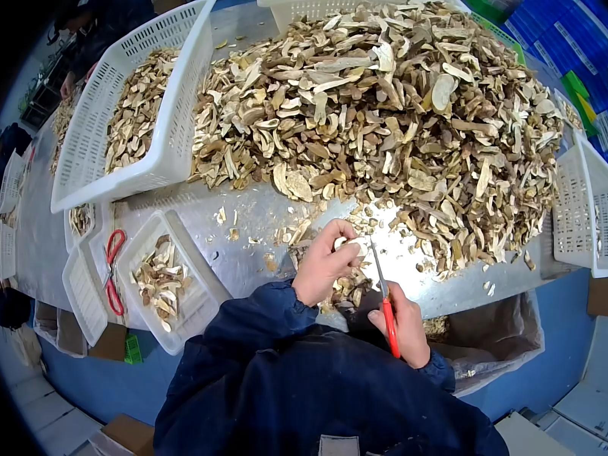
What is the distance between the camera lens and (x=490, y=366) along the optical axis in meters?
0.412

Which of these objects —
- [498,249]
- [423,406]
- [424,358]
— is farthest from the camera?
[498,249]

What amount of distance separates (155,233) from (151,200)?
3.44 inches

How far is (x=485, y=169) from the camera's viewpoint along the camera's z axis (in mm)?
298

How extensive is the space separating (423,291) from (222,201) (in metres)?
0.447

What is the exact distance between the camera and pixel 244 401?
172 mm

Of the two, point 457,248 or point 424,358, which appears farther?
point 457,248

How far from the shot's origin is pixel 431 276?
0.417 meters

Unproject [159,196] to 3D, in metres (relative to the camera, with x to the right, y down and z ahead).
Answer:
(-0.344, -0.078, 0.476)

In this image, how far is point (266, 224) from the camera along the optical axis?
446mm

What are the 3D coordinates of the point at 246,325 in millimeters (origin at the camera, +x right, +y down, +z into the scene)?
(-90, 145, 325)

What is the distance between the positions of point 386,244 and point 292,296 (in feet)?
0.744

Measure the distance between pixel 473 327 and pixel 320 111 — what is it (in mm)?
985

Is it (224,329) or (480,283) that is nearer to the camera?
(224,329)

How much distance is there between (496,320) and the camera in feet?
1.986

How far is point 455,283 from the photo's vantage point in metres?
0.411

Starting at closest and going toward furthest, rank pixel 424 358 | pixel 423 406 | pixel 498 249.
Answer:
pixel 423 406
pixel 424 358
pixel 498 249

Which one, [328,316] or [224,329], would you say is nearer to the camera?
[224,329]

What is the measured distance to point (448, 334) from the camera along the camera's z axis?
90.8cm

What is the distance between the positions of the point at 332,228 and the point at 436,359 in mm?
270

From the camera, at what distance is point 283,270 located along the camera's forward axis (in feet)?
1.419

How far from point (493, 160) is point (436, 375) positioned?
37.7 cm

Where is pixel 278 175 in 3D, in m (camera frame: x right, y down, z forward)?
(-0.049, -0.098, 0.430)
